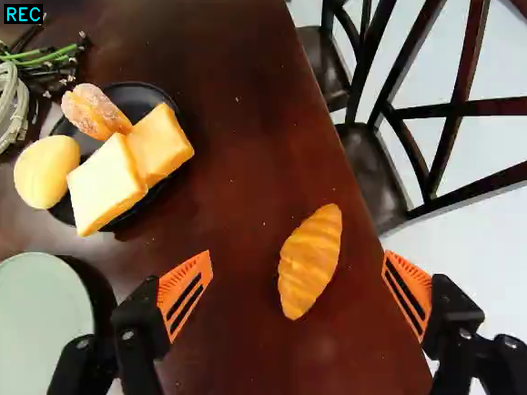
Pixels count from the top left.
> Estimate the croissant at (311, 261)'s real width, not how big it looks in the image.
3 inches
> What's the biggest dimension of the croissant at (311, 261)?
5 inches
